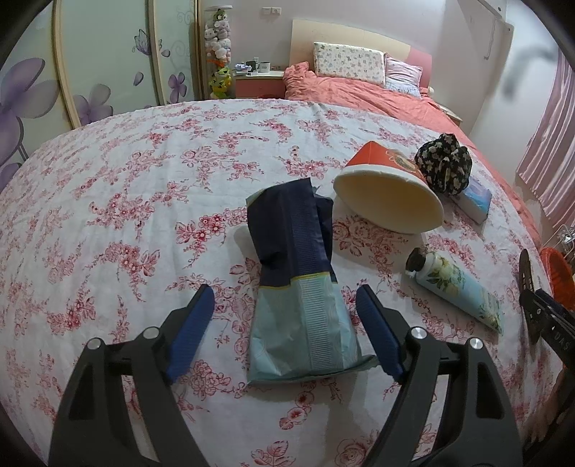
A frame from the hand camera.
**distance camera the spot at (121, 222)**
0.148 m

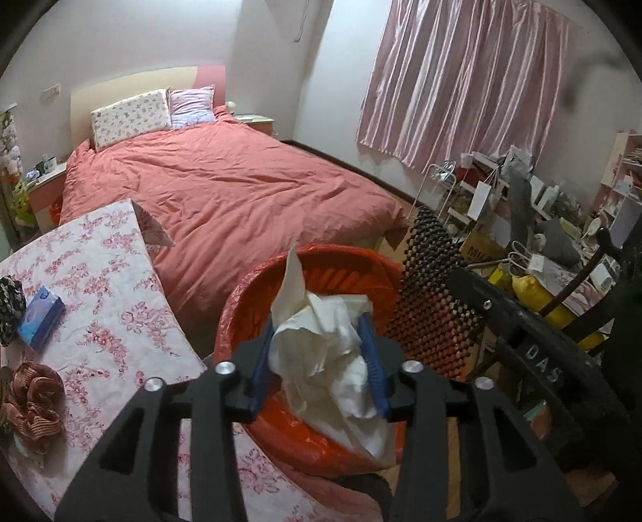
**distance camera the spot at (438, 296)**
0.164 m

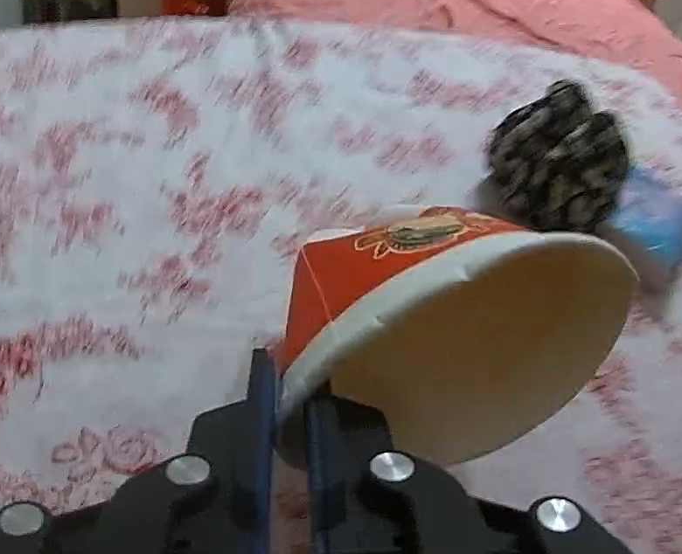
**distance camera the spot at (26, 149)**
0.233 m

